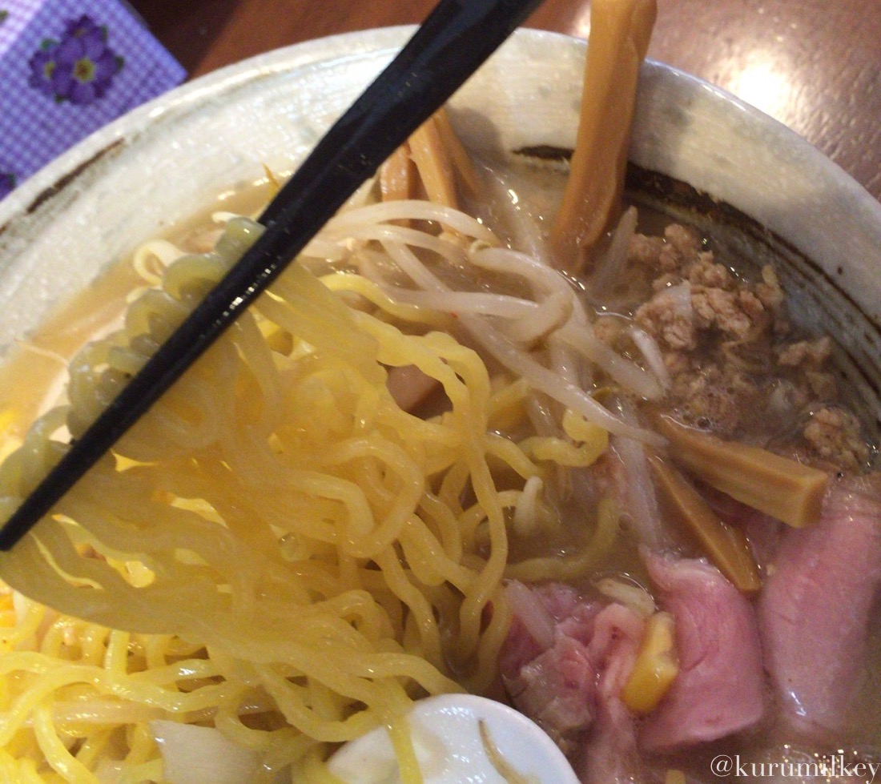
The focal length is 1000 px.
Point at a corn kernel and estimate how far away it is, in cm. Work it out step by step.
Position in the image: (653, 666)
Edge pixels: (639, 713), (668, 613)
Size in the image = sqrt((668 - 639)^2 + (713 - 613)^2) = 104 px
Actual size: about 1.7 cm
Depth = focal length * actual size / size in the image = 1000 * 1.7 / 104 = 16.3 cm
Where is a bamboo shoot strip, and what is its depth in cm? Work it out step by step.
Position in the image: (749, 473)
Edge pixels: (659, 429), (821, 504)
Size in the image = sqrt((821 - 659)^2 + (504 - 429)^2) = 179 px
Actual size: about 2.9 cm
Depth = focal length * actual size / size in the image = 1000 * 2.9 / 179 = 16.2 cm
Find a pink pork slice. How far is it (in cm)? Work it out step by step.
Position in the image: (705, 658)
Edge pixels: (703, 561), (706, 741)
Size in the image = sqrt((706 - 703)^2 + (741 - 561)^2) = 180 px
Actual size: about 2.9 cm
Depth = focal length * actual size / size in the image = 1000 * 2.9 / 180 = 16.1 cm
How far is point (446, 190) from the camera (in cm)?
18.7
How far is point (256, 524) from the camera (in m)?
0.148
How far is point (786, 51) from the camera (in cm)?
20.6
